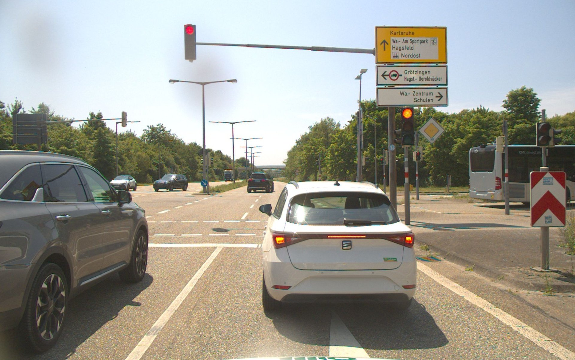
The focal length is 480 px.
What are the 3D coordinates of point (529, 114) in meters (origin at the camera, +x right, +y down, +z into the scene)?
(27.55, -6.97, 56.16)

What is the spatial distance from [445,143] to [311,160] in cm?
2282

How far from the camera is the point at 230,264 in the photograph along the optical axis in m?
8.41

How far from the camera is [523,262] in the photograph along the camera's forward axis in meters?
7.65

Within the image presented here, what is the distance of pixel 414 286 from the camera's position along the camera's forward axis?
4848 mm

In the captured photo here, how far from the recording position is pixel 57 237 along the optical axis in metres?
4.32

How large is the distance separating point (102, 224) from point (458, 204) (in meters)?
22.7

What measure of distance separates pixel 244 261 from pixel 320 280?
14.1 feet

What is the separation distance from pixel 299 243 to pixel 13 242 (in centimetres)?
249

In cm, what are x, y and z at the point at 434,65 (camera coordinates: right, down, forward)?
(502, -377, 1710)

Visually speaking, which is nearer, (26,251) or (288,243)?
(26,251)

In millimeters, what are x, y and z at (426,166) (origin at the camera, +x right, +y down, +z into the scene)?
(16788, -1217, 60507)

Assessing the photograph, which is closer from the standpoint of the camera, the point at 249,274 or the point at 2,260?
the point at 2,260

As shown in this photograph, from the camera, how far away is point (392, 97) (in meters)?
16.9

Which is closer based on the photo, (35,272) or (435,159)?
(35,272)

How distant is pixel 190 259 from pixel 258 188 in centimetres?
3539

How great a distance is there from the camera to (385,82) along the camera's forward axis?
16971mm

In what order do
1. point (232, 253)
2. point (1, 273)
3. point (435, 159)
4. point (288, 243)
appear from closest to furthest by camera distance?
1. point (1, 273)
2. point (288, 243)
3. point (232, 253)
4. point (435, 159)

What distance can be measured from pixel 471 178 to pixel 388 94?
29.5ft

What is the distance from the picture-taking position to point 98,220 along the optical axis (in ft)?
17.8

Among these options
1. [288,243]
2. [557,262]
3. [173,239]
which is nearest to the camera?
[288,243]

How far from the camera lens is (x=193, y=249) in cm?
1012

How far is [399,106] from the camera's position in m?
17.0
